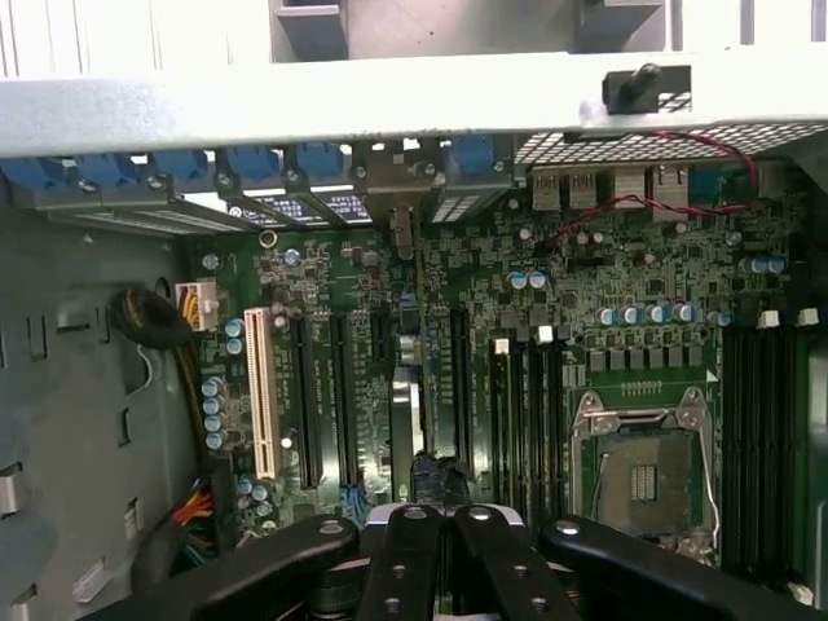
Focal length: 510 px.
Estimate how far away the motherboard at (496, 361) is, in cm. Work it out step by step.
True size ≈ 27.8 cm
Edges: (198, 343), (726, 376)
Size in pixels = sqrt((726 - 198)^2 + (376 - 343)^2) = 529 px
Distance = focal length * true size / size in pixels = 510 * 27.8 / 529 = 26.8 cm
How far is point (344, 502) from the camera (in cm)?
26.9
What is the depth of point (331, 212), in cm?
20.5
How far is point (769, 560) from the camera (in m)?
0.274
